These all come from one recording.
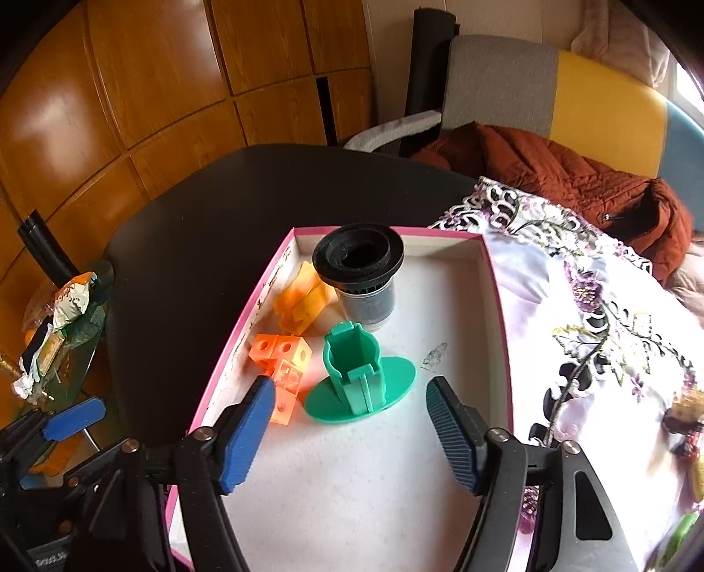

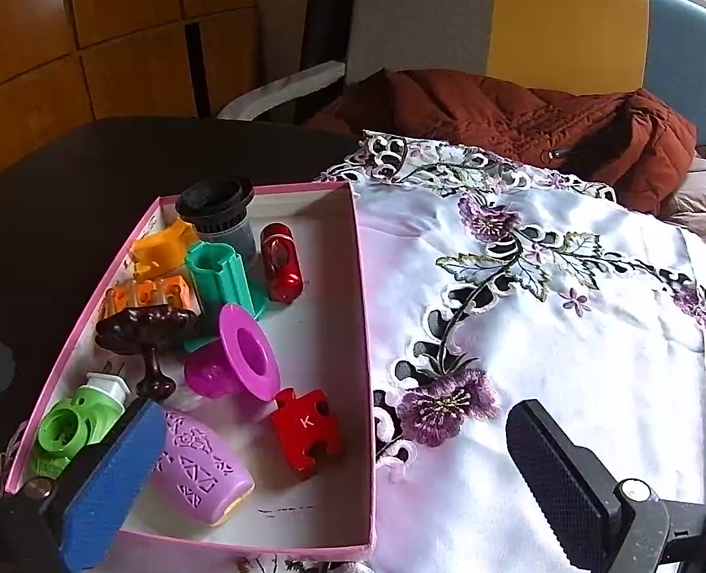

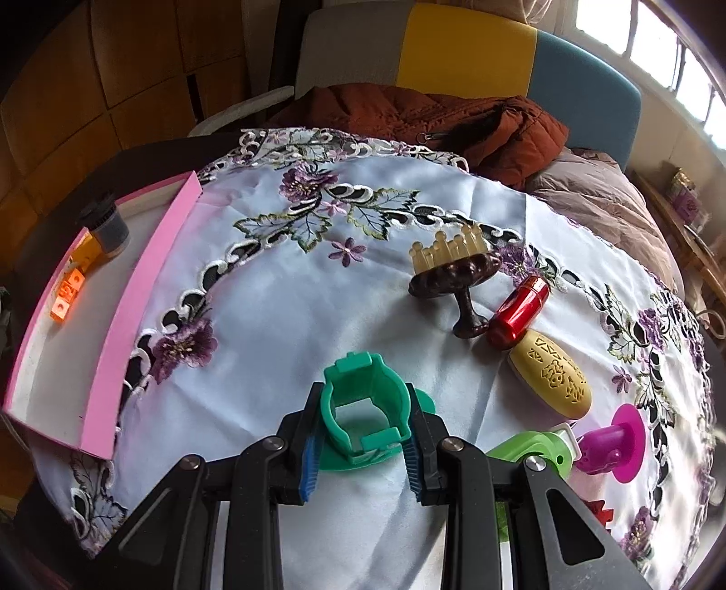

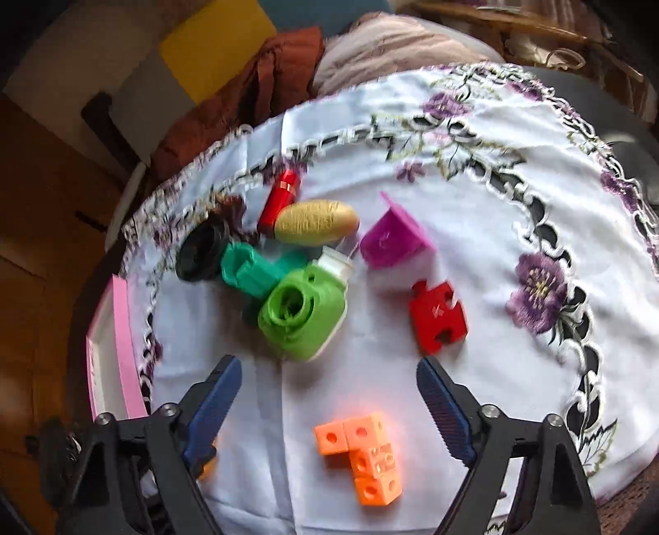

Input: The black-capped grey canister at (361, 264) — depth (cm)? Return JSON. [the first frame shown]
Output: {"value_cm": 17.4}
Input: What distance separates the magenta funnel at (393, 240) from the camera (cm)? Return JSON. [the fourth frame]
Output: {"value_cm": 15.2}
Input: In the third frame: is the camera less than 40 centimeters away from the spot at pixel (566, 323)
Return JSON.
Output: {"value": true}
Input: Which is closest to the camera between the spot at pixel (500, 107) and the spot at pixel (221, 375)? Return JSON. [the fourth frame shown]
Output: {"value": "spot at pixel (221, 375)"}
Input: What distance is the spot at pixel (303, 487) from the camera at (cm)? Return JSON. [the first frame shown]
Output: {"value_cm": 13.8}
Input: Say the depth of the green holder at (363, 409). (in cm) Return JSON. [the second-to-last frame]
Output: {"value_cm": 14.8}
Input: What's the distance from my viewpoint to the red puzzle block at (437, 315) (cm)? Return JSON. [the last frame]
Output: {"value_cm": 14.2}
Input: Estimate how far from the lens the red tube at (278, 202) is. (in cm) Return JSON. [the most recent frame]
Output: {"value_cm": 22.2}
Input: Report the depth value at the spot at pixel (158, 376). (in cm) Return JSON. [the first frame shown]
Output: {"value_cm": 20.7}
